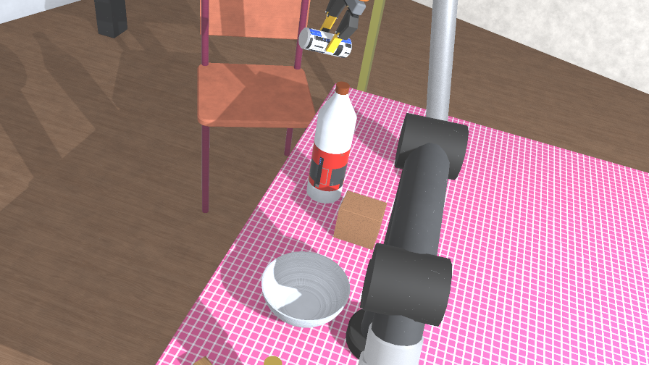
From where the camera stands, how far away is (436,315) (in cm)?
71.1

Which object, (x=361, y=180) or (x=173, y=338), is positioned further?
(x=361, y=180)

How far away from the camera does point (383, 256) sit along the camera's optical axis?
28.41 inches

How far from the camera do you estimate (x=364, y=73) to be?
9.021 ft

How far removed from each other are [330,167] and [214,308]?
0.42 m

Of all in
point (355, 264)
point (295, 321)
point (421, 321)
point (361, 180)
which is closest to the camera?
point (421, 321)

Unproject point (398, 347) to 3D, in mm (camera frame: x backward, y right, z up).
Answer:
(-735, 94, -211)

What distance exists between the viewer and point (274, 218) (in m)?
1.36

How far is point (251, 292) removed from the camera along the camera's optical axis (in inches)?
46.66

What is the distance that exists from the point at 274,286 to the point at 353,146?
57.3 centimetres

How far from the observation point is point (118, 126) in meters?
2.71

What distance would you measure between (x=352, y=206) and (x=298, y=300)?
246mm

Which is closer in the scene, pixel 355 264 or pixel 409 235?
pixel 409 235

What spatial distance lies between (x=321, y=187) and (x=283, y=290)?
0.30 m

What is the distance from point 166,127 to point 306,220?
1593 mm

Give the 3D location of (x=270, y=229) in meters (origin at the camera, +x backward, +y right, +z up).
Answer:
(-1.328, -0.124, -0.109)

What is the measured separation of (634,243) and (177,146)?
1912 millimetres

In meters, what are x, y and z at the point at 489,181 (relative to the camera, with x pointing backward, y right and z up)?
(-1.583, 0.452, 0.003)

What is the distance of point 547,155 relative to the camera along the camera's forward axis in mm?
1721

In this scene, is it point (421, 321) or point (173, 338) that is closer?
point (421, 321)

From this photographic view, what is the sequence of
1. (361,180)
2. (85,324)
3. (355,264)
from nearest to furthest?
1. (355,264)
2. (361,180)
3. (85,324)

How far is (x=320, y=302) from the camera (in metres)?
1.18

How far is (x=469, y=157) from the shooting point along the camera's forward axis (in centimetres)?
165.7
